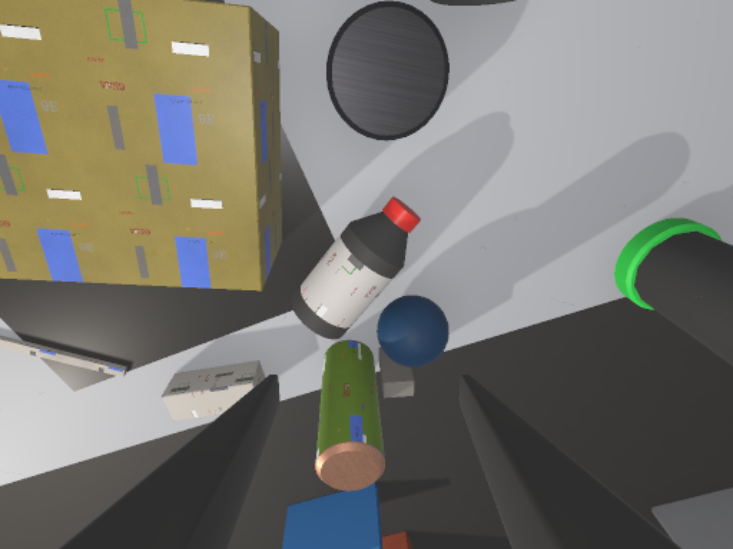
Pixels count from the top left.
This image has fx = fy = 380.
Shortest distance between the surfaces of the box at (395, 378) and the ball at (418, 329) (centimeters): 0.9 centimetres
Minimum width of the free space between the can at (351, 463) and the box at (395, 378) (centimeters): 0.6 centimetres
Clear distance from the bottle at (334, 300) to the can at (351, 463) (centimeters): 2.9 centimetres
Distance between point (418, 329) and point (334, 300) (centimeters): 7.6 centimetres
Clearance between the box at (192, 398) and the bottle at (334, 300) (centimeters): 9.8 centimetres
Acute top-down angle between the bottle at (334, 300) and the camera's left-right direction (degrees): 52°
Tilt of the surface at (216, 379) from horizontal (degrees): 90°
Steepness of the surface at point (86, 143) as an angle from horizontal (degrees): 0°
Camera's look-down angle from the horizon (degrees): 64°
